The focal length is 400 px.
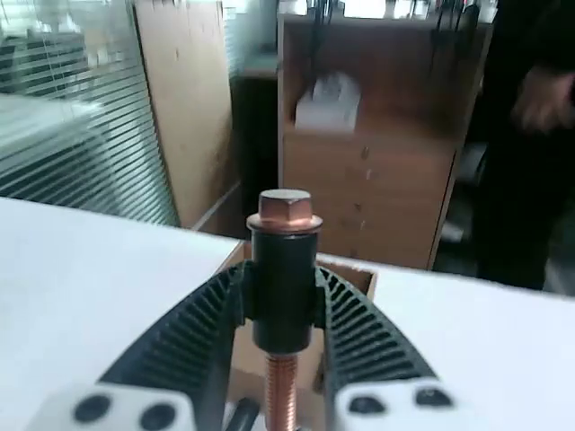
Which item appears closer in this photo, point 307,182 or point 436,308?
point 436,308

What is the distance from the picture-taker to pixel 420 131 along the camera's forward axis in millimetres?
1160

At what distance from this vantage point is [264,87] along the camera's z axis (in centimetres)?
160.6

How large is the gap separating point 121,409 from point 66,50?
957 millimetres

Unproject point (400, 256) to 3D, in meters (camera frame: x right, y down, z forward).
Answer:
(0.334, 0.131, 1.292)

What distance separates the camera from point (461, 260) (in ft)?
4.904

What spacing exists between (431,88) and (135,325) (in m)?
1.027

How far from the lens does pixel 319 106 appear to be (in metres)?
1.180

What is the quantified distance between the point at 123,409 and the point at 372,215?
1.192m

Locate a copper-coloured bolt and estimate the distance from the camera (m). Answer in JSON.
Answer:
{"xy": [287, 208], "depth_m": 0.119}

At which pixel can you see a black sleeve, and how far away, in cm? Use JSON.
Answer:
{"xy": [281, 248], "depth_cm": 11.9}

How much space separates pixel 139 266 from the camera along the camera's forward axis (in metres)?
0.486

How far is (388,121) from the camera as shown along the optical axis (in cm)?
120.7

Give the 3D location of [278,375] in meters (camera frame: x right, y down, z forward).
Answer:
(-0.006, 0.054, 0.137)

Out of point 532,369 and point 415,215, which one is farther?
point 415,215

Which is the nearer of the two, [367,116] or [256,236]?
[256,236]

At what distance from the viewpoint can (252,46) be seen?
1544mm

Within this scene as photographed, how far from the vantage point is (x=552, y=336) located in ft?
1.311

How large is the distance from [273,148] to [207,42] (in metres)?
0.597
